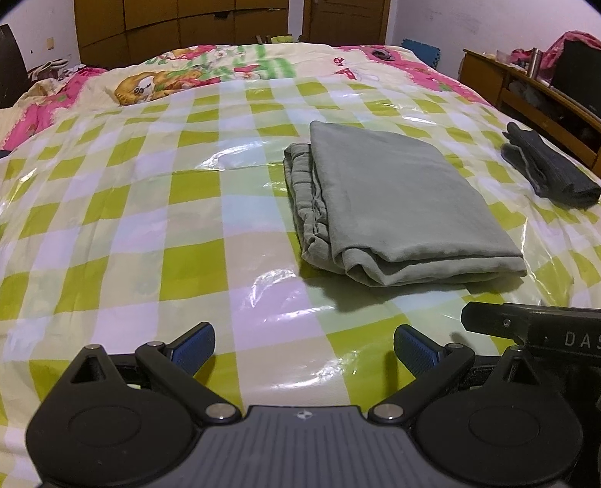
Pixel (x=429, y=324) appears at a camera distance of 17.6 centimeters.
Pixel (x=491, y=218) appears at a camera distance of 23.8 centimeters.
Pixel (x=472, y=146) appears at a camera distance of 41.8 centimeters.
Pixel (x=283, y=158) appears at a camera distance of 33.1 centimeters.
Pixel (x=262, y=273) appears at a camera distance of 21.4 centimeters.
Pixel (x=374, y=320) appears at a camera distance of 18.0 centimeters.
